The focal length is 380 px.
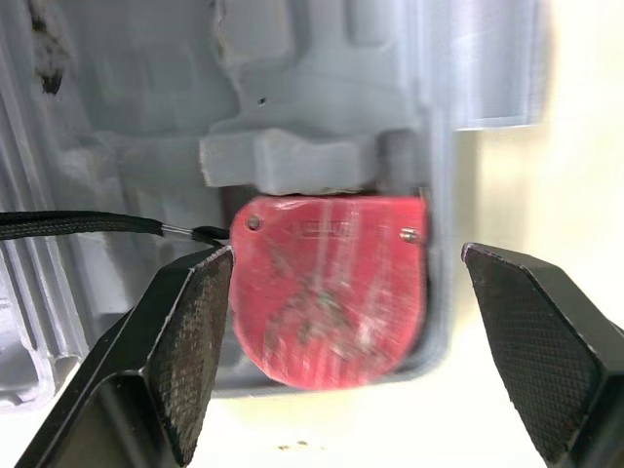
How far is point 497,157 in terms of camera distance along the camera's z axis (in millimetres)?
121

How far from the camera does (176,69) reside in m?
0.108

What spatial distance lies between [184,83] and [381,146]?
6.0 cm

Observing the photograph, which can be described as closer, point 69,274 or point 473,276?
point 473,276

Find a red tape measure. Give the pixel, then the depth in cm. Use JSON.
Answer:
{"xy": [327, 292], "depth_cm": 11.2}

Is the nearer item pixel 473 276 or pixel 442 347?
pixel 473 276

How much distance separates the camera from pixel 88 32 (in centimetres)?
10.4

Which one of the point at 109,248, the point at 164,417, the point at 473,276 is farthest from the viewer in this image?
the point at 109,248

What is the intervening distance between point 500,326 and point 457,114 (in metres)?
0.060

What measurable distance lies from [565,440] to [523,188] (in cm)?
8.3

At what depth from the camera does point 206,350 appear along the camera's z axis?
76 mm

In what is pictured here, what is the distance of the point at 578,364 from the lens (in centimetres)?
5.9

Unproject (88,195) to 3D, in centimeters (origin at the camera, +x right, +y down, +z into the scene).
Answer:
(-6.7, -1.1, 11.3)

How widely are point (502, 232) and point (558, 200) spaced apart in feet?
0.072

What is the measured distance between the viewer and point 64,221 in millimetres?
112

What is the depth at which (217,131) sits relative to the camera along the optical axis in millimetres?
112

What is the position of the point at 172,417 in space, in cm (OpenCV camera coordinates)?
(-2.3, 3.0, 6.2)

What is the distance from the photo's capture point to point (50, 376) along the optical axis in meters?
0.128
